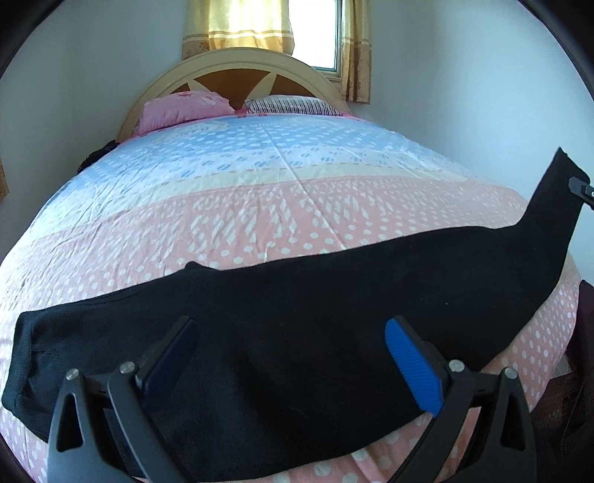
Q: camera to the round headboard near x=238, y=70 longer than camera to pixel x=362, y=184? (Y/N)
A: Y.
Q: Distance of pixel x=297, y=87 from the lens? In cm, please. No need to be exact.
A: Depth: 145 cm.
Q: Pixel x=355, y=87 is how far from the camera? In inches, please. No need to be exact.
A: About 59 in from the camera.
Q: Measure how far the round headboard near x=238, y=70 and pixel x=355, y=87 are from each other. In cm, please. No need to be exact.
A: Just about 98 cm.
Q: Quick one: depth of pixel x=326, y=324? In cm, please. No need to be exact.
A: 16 cm, roughly.
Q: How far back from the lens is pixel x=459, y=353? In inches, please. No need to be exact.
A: It's about 5 in away.
